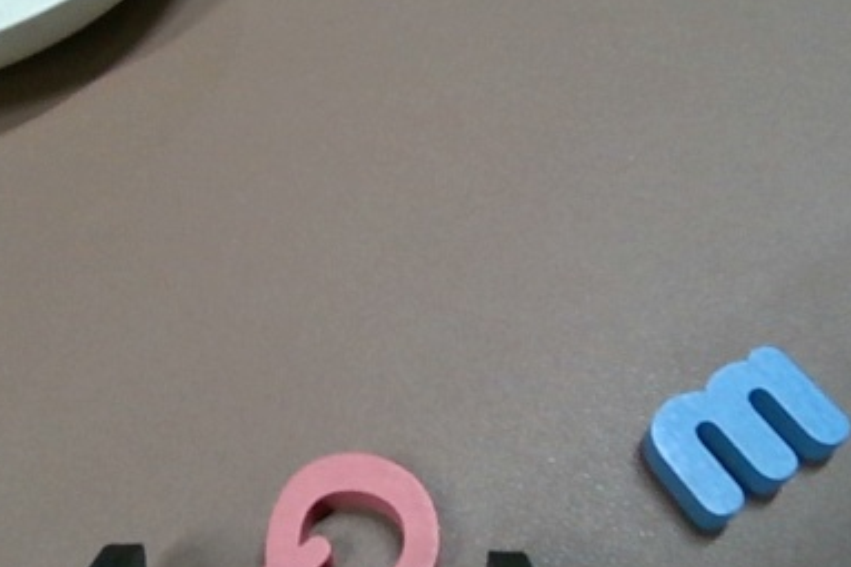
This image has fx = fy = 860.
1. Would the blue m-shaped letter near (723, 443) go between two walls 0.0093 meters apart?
No.
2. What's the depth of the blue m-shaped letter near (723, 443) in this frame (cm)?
16.6
